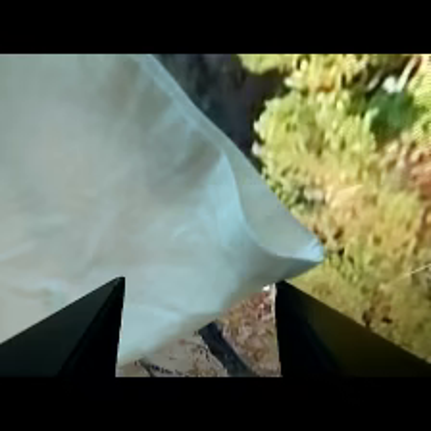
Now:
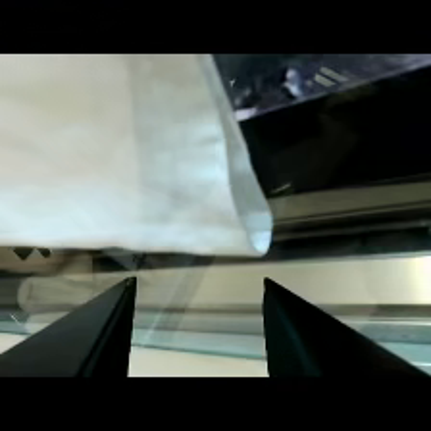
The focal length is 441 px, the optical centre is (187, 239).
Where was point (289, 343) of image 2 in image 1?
on the gripper
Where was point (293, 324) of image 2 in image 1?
on the gripper
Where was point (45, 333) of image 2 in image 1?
on the gripper
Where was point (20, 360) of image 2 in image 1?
on the gripper
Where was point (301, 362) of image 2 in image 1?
on the gripper
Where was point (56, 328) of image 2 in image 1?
on the gripper
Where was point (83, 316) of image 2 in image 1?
on the gripper
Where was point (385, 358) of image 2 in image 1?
on the gripper
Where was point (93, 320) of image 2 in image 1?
on the gripper
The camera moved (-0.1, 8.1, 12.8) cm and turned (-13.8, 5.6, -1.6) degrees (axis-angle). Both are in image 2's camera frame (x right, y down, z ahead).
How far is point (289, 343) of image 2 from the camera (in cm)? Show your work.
Same point in image 1: it moves with the camera, so can't triangulate
Depth by eye ~ 13.2 cm
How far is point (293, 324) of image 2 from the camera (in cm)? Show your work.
Same point in image 1: it moves with the camera, so can't triangulate
Depth by eye ~ 12.8 cm
